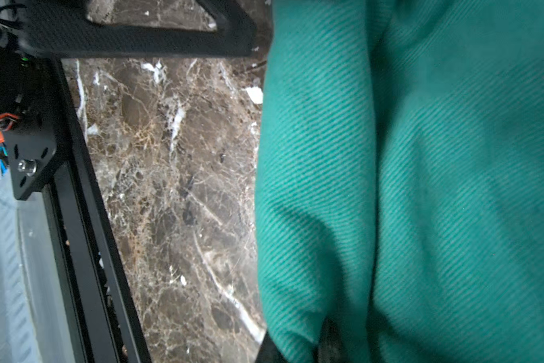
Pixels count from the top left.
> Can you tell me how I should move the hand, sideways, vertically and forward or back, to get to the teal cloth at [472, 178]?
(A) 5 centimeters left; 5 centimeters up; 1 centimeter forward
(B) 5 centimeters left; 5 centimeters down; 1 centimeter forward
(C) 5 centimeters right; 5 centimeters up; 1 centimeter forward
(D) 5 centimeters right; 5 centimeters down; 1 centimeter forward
(C)
